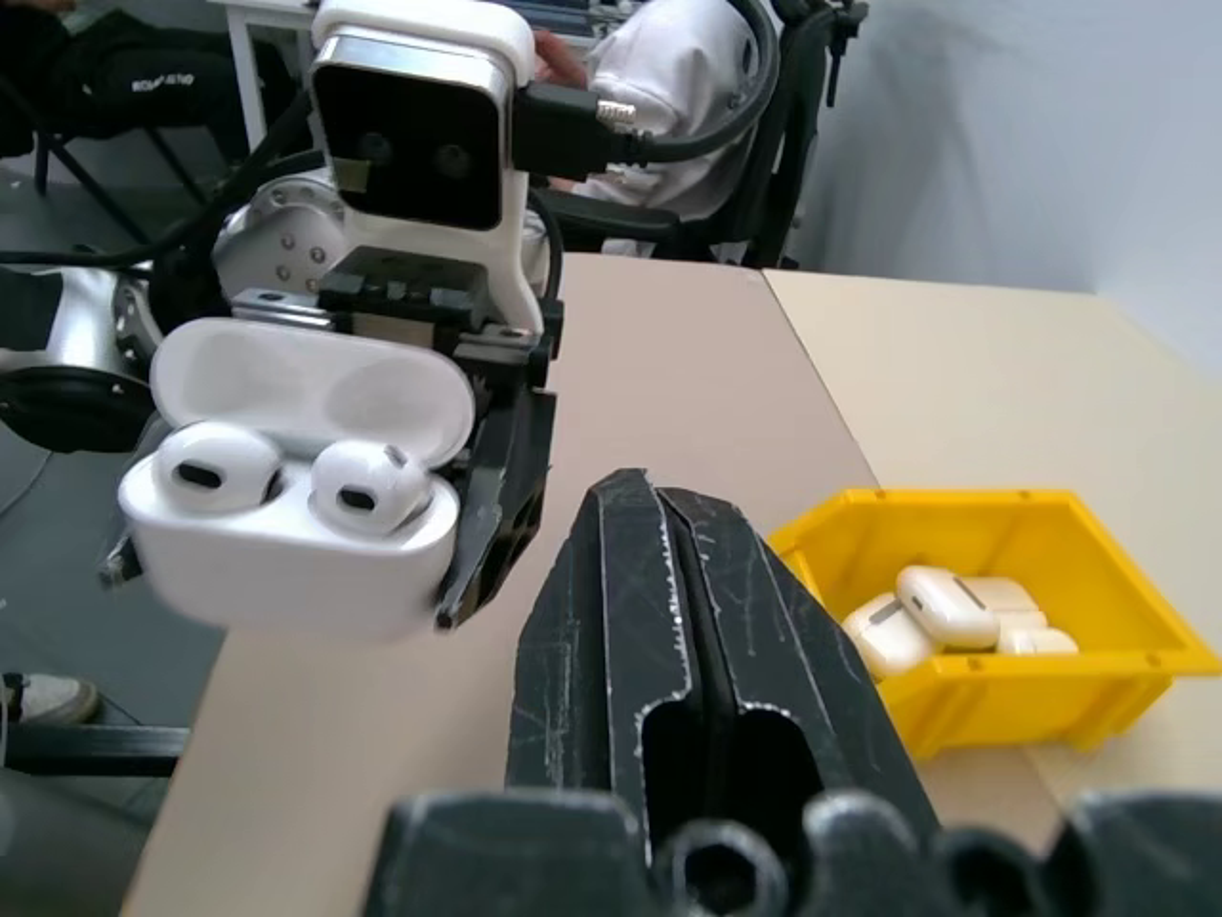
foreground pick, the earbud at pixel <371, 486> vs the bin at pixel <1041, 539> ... earbud
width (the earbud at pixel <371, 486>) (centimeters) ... 1.9
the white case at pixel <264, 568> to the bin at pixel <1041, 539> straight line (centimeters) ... 37.6
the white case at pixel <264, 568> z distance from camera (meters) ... 0.124
